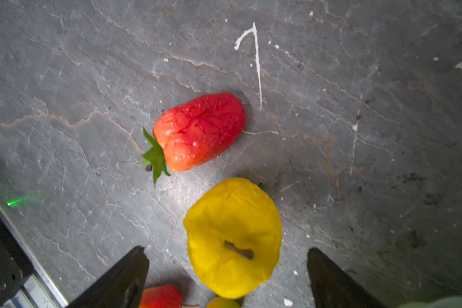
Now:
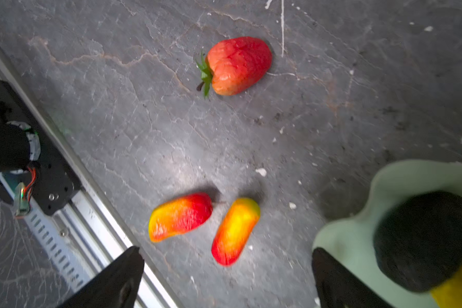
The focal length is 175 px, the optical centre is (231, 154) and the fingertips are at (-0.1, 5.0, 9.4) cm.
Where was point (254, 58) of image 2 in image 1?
[218, 127]
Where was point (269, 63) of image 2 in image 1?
[243, 123]
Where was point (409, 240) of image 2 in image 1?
out of view
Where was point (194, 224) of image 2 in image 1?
out of view
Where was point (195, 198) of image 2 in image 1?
[164, 292]
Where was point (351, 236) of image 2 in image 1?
out of view
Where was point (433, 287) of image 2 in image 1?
out of view
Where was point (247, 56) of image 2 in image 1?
[207, 126]
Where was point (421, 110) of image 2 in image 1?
[459, 177]
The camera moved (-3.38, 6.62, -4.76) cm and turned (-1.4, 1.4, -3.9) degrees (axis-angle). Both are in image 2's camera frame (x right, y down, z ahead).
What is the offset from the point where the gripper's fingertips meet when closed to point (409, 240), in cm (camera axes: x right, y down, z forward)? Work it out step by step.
Match in image 1: out of view, so can't triangulate
Depth by eye ~ 15.6 cm
Right of the camera ~ 16.0 cm
Down from the camera ~ 7.1 cm
Offset = (right, down, depth) - fingertips = (16.0, 7.1, 15.6) - (-0.1, 5.0, 9.4) = (16.1, 2.1, 6.2) cm
Between the fingers? no
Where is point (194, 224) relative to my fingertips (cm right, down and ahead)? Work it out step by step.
Match in image 1: out of view, so can't triangulate
Depth by eye ~ 19.7 cm
Right of the camera ~ -4.2 cm
Down from the camera ~ 7.4 cm
Offset = (right, down, depth) - fingertips = (-4.2, 7.4, 19.7) - (-0.1, 5.0, 9.4) = (-4.1, 2.4, 10.3) cm
Between the fingers? no
